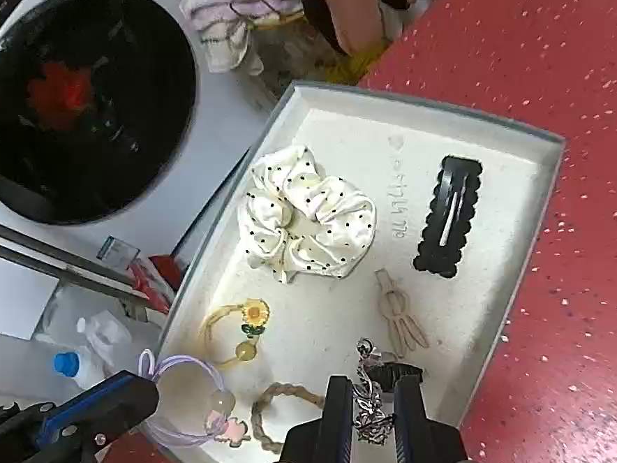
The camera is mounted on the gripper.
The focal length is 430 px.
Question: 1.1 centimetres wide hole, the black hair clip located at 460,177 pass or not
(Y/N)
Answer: N

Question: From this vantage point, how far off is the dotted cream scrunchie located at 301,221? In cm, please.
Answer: Its depth is about 29.9 centimetres.

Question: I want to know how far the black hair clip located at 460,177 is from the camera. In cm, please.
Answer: Roughly 27.1 centimetres from the viewpoint.

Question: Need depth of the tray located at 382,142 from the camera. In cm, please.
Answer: Roughly 30.8 centimetres.

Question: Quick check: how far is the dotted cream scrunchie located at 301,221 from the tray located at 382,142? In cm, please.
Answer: About 8.4 centimetres.

